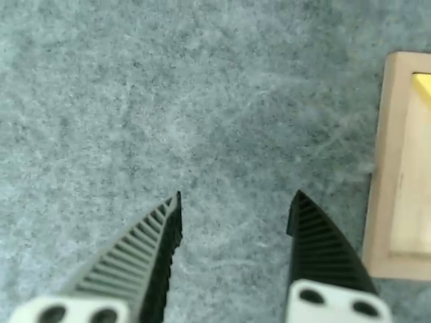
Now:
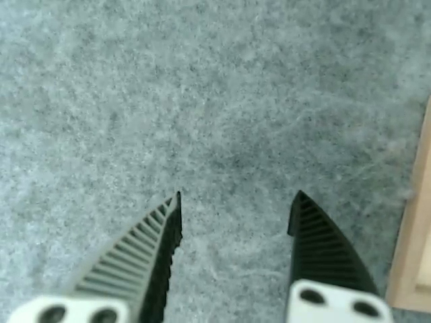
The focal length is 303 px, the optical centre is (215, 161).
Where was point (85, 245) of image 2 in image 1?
[55, 254]
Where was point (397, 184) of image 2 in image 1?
[358, 159]
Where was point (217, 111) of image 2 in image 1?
[167, 105]
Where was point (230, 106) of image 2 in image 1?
[180, 98]
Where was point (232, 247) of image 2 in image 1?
[200, 241]
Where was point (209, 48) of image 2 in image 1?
[151, 41]
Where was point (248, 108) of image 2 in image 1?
[198, 98]
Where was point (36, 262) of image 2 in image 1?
[9, 276]
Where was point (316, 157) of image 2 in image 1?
[274, 141]
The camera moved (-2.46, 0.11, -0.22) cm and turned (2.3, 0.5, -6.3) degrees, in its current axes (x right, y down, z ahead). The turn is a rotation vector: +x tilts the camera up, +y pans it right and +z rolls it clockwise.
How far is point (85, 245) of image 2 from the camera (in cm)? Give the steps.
Match in image 1: (55, 254)
Lens distortion: small
Corrected for the turn = (55, 254) rotated by (-2.3, -0.5, 6.3) degrees = (40, 249)
Disparity in x = 40 - 85 = -45 px
Pixels from centre = 40 - 215 = -175 px
Depth = (focal length × move right - pixels from centre × move ahead) / disparity = (303 × (-2.46) - (-175) × (-0.22)) / (-45) = (-745.38 - 38.5) / (-45) = -783.88 / (-45) = 17.4 cm
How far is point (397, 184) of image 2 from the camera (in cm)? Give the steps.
Match in image 1: (358, 159)
Lens distortion: small
Corrected for the turn = (358, 159) rotated by (-2.3, -0.5, 6.3) degrees = (354, 187)
Disparity in x = 354 - 397 = -43 px
Pixels from centre = 354 - 215 = 139 px
Depth = (focal length × move right - pixels from centre × move ahead) / disparity = (303 × (-2.46) - 139 × (-0.22)) / (-43) = (-745.38 - (-30.58)) / (-43) = -714.8 / (-43) = 16.6 cm
